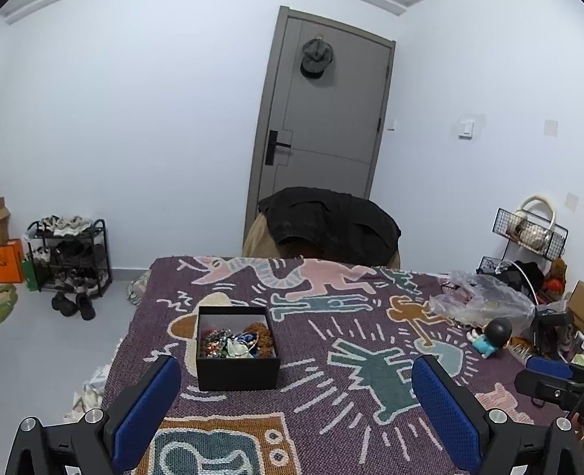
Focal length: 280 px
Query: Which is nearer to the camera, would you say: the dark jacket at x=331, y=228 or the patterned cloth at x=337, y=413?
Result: patterned cloth
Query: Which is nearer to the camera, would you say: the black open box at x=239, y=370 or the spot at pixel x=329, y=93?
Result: black open box at x=239, y=370
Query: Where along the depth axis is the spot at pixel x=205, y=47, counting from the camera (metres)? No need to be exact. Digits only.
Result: 1.43
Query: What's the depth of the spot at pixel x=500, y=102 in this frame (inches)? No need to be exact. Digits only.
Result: 34
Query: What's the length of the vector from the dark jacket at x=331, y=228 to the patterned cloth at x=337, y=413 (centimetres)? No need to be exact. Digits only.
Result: 66
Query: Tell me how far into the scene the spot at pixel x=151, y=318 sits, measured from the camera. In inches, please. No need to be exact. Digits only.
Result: 16
